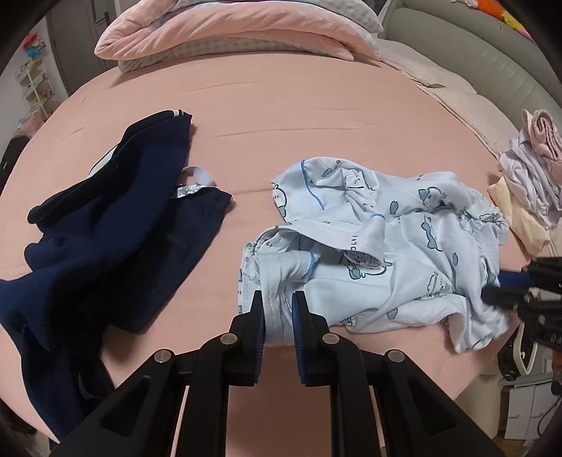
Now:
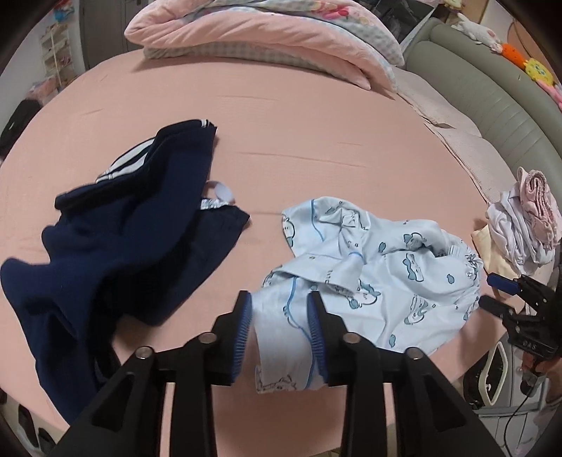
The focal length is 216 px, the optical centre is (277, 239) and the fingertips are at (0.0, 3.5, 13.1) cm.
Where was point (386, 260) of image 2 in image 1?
[400, 224]
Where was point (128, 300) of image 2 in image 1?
[109, 310]
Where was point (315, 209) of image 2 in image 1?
[308, 171]
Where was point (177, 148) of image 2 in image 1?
[150, 143]
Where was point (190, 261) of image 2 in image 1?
[169, 256]
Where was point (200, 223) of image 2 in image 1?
[178, 214]
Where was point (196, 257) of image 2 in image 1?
[176, 251]
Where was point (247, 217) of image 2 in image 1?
[229, 197]
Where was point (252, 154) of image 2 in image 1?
[232, 135]
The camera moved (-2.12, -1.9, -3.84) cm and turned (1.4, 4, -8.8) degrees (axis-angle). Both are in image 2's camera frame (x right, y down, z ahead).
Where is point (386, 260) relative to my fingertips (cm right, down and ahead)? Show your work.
Same point in image 1: (400, 224)
Lens distortion: too large to triangulate
Depth: about 21.8 cm
Right of the camera: about 12.0 cm
Down from the camera: about 2.4 cm
From the fingertips = (right, down, depth) - fingertips = (12.0, 2.4, 21.8) - (0.0, 3.5, 13.1) = (12.0, -1.1, 8.7) cm
Between the fingers? no
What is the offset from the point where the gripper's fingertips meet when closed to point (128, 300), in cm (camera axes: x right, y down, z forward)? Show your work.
Same point in image 1: (109, 310)
Lens distortion: too large to triangulate
Depth: about 16.7 cm
Right of the camera: about -14.6 cm
Down from the camera: about 5.9 cm
From the fingertips = (right, down, depth) - fingertips = (-14.6, 5.9, 16.7) - (0.0, 3.5, 13.1) = (-14.6, 2.4, 3.6) cm
Between the fingers? no
